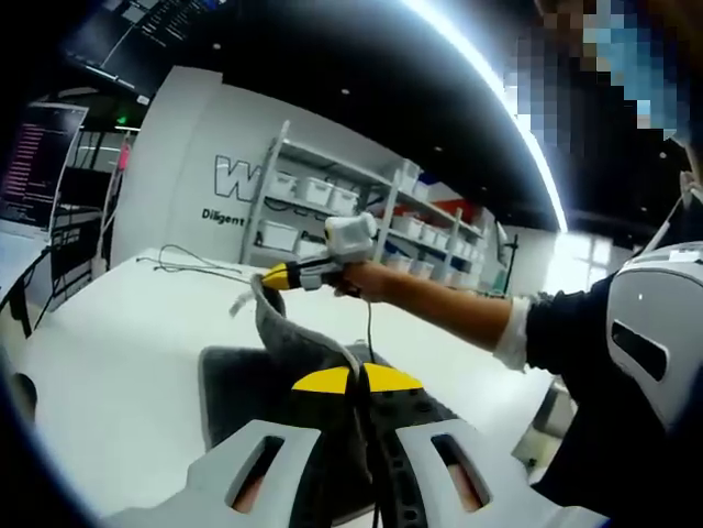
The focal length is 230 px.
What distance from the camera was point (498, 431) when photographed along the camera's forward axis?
0.862 feet

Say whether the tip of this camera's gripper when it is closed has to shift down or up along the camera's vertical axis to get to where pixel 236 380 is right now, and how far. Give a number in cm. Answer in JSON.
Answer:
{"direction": "down", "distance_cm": 12.3}

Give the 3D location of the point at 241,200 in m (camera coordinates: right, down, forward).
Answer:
(-1.351, -0.727, 2.430)

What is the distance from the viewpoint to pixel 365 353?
50.0 cm

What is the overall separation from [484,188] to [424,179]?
4.091ft

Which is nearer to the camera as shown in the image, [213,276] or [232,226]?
[213,276]

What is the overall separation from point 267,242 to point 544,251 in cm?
572.2

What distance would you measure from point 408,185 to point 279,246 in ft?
6.096

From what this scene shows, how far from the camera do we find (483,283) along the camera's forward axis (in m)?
4.997

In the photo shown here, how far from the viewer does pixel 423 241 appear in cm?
327.3

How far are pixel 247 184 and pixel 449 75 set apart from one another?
8.205 ft

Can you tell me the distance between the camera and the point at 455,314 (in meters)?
0.308

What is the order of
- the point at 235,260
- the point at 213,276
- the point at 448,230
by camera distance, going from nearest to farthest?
the point at 213,276 → the point at 235,260 → the point at 448,230

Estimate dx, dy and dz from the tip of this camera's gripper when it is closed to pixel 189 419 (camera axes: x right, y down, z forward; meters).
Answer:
(-0.193, 0.133, 0.048)

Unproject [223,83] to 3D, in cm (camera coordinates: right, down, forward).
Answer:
(-164.7, -222.3, 187.9)

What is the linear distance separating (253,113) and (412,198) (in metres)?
2.403

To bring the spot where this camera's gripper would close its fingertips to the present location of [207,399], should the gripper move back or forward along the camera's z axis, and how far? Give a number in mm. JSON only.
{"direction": "forward", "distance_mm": 92}

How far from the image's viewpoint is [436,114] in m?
2.266

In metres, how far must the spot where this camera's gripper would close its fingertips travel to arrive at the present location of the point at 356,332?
0.522

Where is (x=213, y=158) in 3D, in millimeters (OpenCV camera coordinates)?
(-1636, -1189, 2115)

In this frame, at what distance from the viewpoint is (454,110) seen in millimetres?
2086

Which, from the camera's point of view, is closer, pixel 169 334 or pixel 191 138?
pixel 169 334

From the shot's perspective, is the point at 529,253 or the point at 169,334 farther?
the point at 529,253

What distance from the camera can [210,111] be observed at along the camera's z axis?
1.908 m

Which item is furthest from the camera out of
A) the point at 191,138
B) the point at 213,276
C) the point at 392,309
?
the point at 191,138

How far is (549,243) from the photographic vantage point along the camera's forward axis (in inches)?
162.72

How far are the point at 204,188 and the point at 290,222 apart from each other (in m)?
1.170
